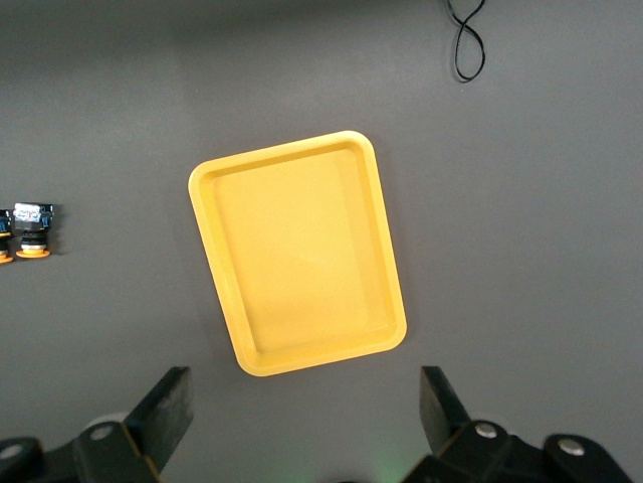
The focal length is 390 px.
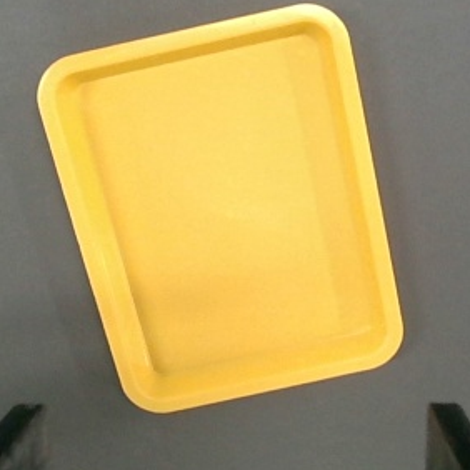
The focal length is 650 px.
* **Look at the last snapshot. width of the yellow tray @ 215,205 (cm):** 26.6
